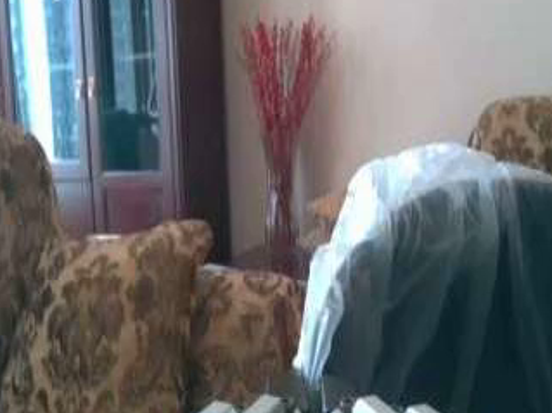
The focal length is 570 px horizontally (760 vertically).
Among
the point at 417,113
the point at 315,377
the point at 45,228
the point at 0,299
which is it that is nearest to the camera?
the point at 315,377

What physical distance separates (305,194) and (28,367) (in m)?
1.632

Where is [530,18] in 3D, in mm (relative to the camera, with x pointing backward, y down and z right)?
(-2206, -564, 1009)

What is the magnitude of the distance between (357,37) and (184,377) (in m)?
1.688

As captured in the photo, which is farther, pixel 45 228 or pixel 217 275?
pixel 45 228

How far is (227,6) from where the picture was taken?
2736 mm

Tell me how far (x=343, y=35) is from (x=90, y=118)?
1185mm

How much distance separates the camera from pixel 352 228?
0.850ft

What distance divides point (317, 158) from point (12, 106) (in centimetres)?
150.8

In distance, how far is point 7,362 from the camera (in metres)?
1.203

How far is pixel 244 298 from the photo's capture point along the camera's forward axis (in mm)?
1189

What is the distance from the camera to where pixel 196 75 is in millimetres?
2525

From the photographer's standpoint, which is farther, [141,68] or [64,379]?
[141,68]

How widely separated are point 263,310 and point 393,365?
0.926 meters

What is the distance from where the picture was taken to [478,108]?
2.297 m

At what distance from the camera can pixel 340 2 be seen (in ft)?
8.222

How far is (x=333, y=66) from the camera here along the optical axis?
2.540 m

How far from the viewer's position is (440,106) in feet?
7.750

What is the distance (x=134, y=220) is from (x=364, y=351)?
233.3 cm

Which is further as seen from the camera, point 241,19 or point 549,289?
point 241,19

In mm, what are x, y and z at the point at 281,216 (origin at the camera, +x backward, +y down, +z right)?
(-2432, 30, 22)

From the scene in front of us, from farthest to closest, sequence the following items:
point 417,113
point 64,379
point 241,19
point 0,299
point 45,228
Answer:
point 241,19 > point 417,113 > point 45,228 > point 0,299 > point 64,379

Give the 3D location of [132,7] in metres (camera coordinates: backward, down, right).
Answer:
(-2.487, -0.666, -0.638)
